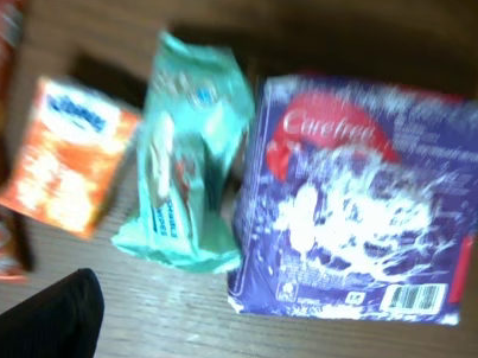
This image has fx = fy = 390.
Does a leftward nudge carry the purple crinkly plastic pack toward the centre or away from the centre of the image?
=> toward the centre
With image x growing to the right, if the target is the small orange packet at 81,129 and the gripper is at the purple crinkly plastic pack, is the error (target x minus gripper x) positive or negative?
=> negative
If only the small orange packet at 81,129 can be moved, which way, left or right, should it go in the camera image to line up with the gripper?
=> right
